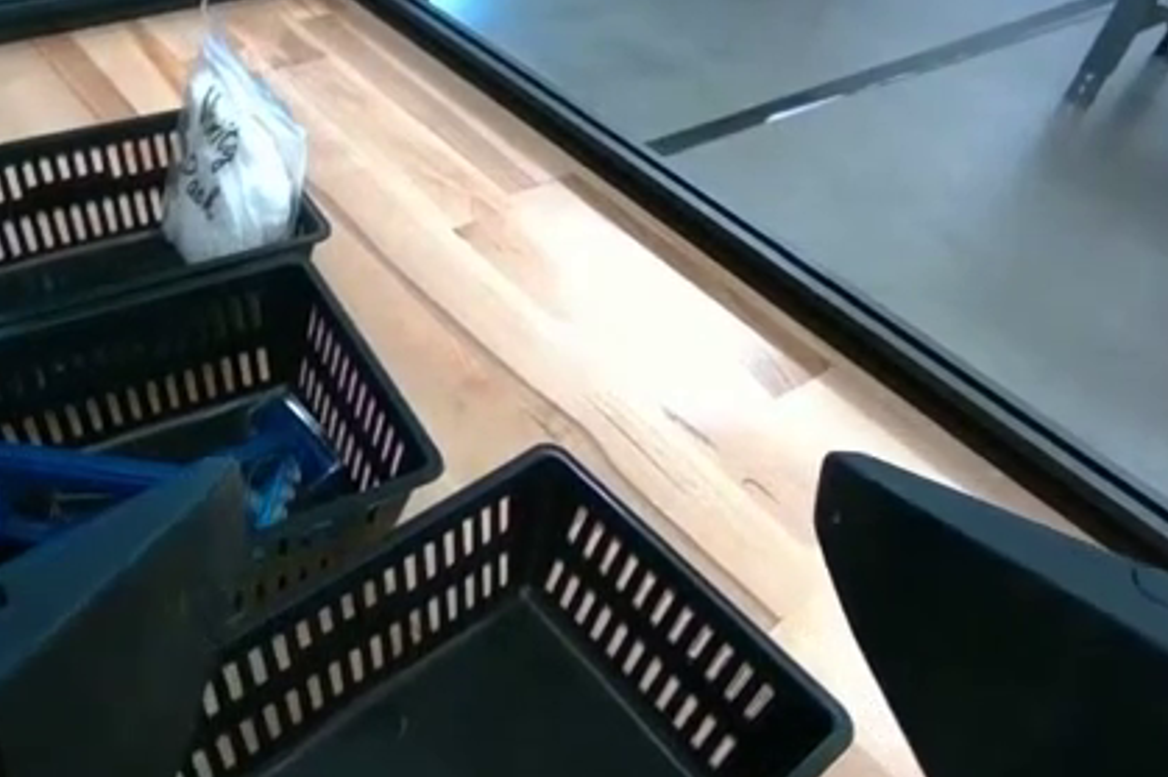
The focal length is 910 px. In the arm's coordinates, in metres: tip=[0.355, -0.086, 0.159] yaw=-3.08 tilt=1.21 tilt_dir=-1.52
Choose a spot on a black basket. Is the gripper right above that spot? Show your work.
Black basket: pixel (9, 229)
Spot straight below the gripper: below the image
Error right in the image ≈ -0.200 m
Error up in the image ≈ 0.249 m
Image right, in the arm's axes = (cos(yaw), sin(yaw)) = (cos(-3.08), sin(-3.08)) = (-0.998, -0.062)
Image up, in the arm's axes = (-sin(yaw), cos(yaw)) = (0.062, -0.998)
Move = error right · image right + error up · image up = -0.200 · (-0.998, -0.062) + 0.249 · (0.062, -0.998) = (0.215, -0.236) m
Goal = tip + move = (0.355, -0.086) + (0.215, -0.236) = (0.570, -0.322) m
Length of the move = √(0.215² + (-0.236)²) = 0.319 m
Lined up (within 0.02 m)? 0.319 ≥ 0.02, so no
